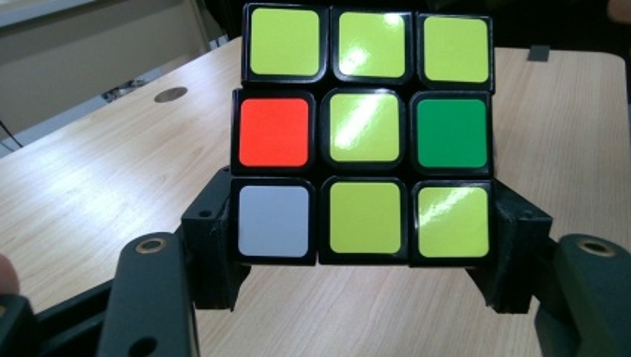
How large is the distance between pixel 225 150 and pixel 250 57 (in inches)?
10.26

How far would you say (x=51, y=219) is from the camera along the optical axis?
284 mm

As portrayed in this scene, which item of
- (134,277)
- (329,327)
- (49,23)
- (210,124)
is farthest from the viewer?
(49,23)

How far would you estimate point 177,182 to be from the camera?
0.976ft

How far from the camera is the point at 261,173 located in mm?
78

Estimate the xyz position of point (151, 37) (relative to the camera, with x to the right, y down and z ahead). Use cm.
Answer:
(-77.8, -67.0, 153.2)

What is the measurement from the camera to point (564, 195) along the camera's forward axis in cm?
22.1

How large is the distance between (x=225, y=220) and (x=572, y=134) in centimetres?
31.0

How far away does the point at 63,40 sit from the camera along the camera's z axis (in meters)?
1.26

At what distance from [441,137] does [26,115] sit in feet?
5.39

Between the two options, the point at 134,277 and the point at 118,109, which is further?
the point at 118,109

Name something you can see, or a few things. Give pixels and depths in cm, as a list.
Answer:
- cube (365, 140): 7.7 cm

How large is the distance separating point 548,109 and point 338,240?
32.1 centimetres

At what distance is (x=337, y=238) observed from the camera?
0.249 ft

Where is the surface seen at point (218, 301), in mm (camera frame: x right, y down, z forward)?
(-23, 30, 78)

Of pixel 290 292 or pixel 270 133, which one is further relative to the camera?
pixel 290 292

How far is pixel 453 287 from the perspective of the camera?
7.15 inches

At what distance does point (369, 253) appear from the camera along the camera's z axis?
0.08 metres
